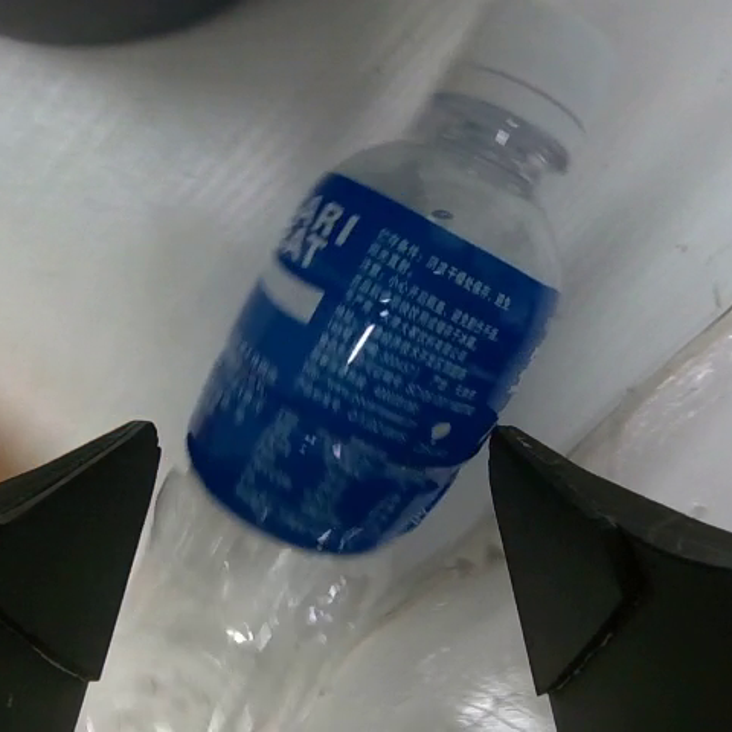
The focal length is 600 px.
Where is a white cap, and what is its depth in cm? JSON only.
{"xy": [532, 61], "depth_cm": 14.8}
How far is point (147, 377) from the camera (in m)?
0.172
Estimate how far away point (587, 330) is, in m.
0.171
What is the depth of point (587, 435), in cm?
18.1
